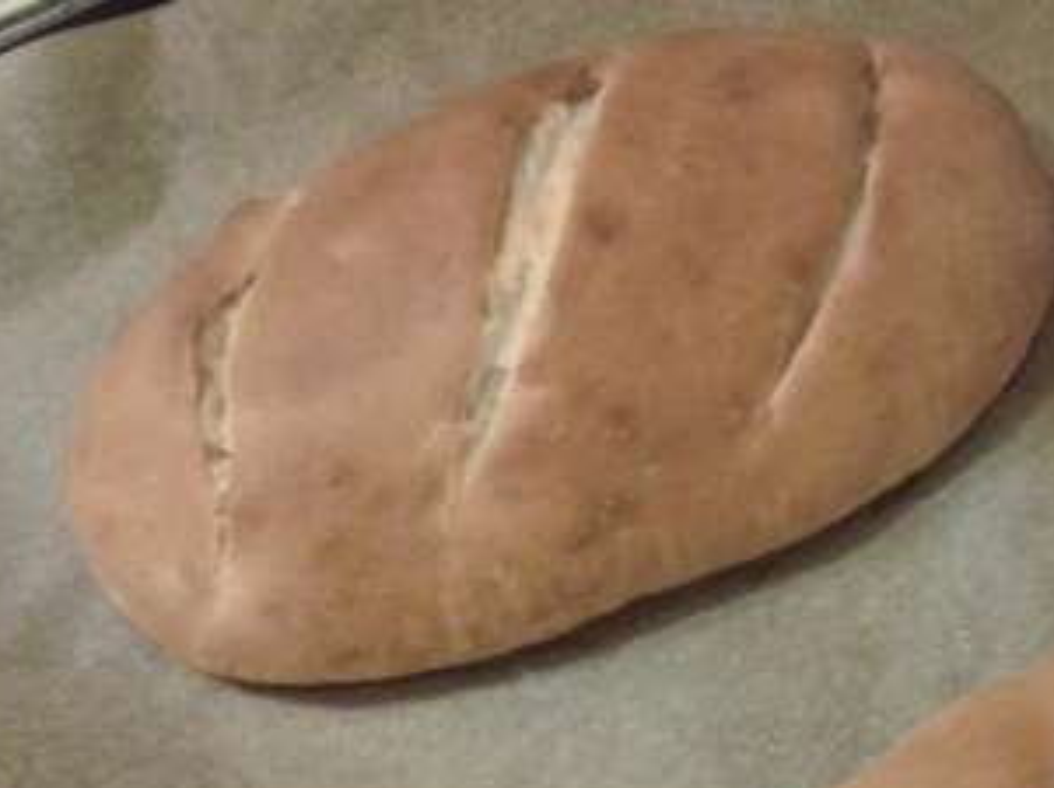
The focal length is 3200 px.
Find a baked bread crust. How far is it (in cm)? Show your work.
Position in the image: (565, 355)
Opposite edges: (82, 537), (1034, 166)
Apparent size = √((1034 - 82)² + (537 - 166)²) = 1022 px
Actual size ≈ 24.0 cm
Depth = focal length · actual size / apparent size = 3200 · 24.0 / 1022 = 75.1 cm
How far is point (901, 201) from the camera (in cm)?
77.4
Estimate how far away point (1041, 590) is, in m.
0.75
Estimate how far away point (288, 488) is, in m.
0.74
